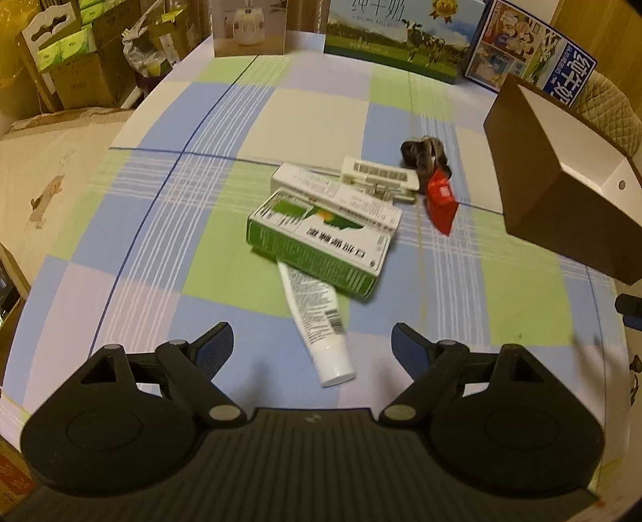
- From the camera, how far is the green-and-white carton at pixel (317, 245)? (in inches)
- Approximately 9.3 in.
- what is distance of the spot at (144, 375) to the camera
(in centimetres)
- I'd estimate 8.6 cm.
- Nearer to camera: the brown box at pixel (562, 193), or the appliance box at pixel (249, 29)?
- That's the brown box.
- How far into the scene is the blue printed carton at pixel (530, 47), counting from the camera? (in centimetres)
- The blue printed carton at pixel (530, 47) sits about 38.2 cm away.
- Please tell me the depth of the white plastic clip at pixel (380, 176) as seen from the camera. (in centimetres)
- I'd say 30.7 cm.
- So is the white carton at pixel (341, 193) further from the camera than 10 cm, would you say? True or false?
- true
